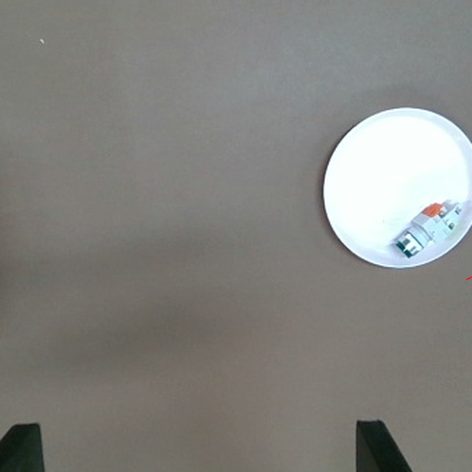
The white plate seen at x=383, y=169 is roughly one hundred eighty-seven millimetres across.
